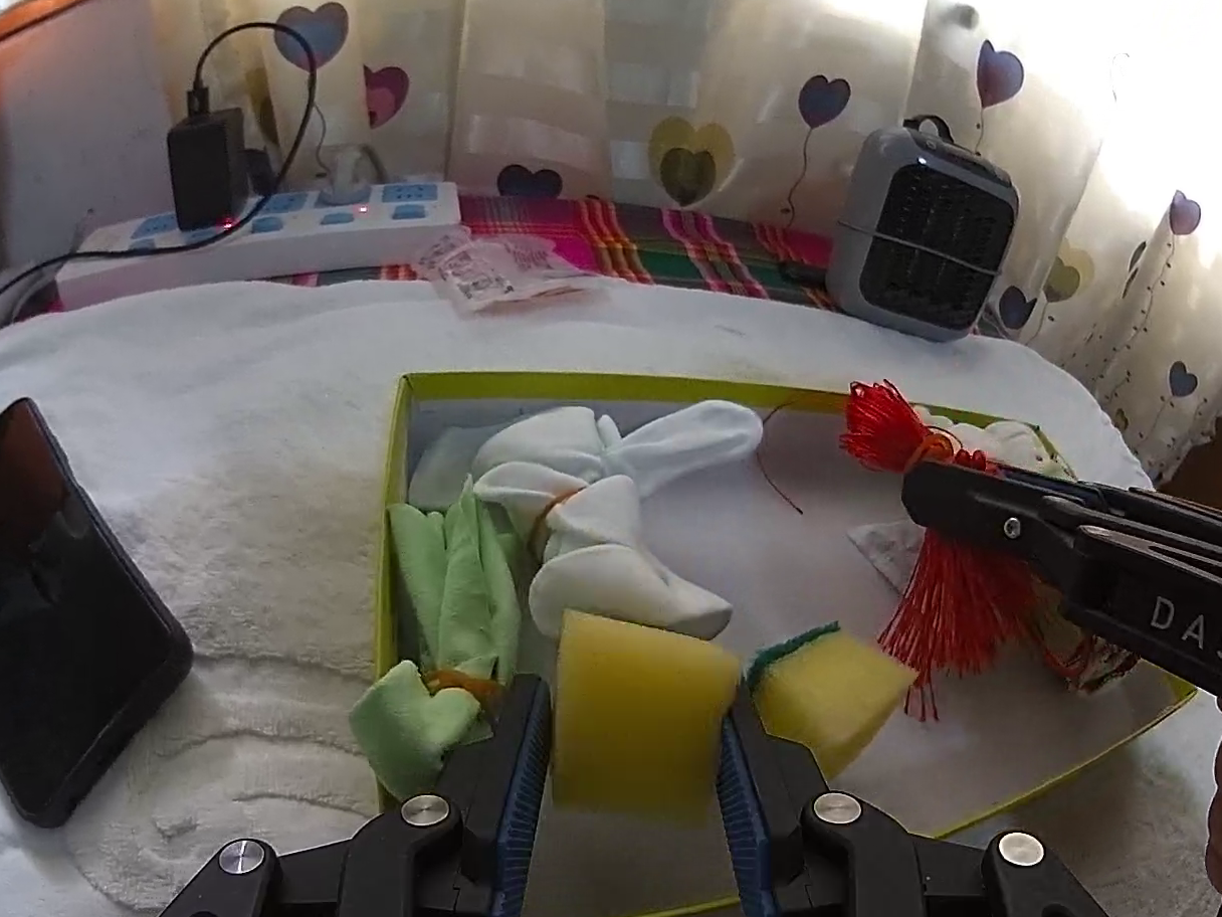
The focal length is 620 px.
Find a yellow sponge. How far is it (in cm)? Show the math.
Pixel: (639, 703)
Edge pixels: (616, 811), (656, 628)
Size in the image = √((656 − 616)² + (811 − 628)²) = 187 px
Actual size ≈ 3.4 cm
Distance from the camera = focal length × actual size ÷ size in the image = 620 × 3.4 ÷ 187 = 11.3 cm
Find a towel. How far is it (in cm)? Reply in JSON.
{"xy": [221, 417], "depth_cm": 18.9}
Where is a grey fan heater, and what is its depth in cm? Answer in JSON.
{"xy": [930, 213], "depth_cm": 30.5}
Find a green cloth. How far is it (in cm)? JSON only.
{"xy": [455, 576], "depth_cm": 13.3}
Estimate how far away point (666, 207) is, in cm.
42.4
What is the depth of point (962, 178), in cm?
28.6
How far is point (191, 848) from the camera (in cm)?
10.8
